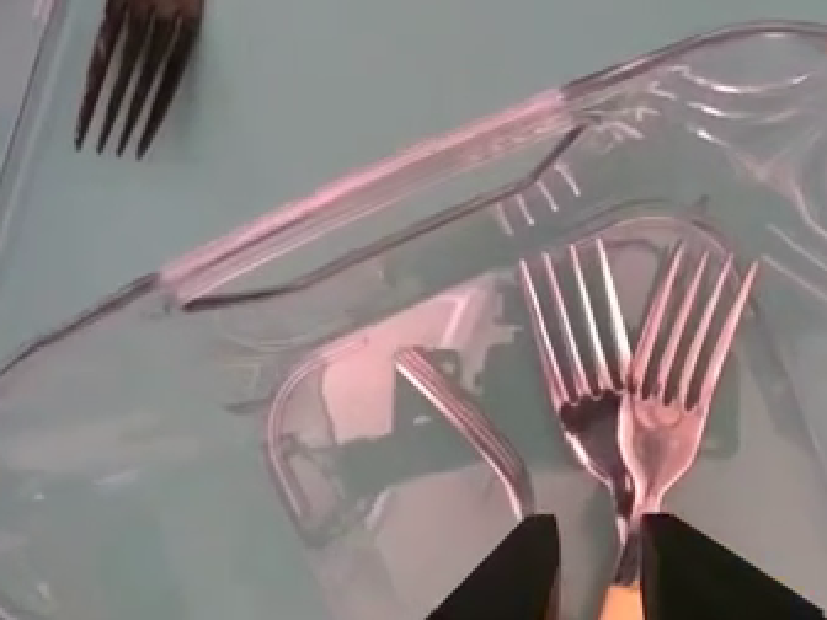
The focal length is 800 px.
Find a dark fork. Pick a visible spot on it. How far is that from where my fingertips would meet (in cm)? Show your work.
Where the fingertips would meet: pixel (595, 545), depth: about 11.0 cm
Dark fork: pixel (151, 25), depth: about 21.2 cm
Ahead = object depth - fingertip depth = 21.2 - 11.0 = 10.2 cm
Right of the fingertips: about -10.9 cm
Down from the fingertips: about -12.1 cm
Straight-line distance = sqrt(ahead^2 + right^2 + down^2) = sqrt(10.2^2 + (-10.9)^2 + (-12.1)^2) = 19.2 cm
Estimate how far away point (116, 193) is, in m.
0.222
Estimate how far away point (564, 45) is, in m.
0.211
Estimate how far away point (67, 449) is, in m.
0.228
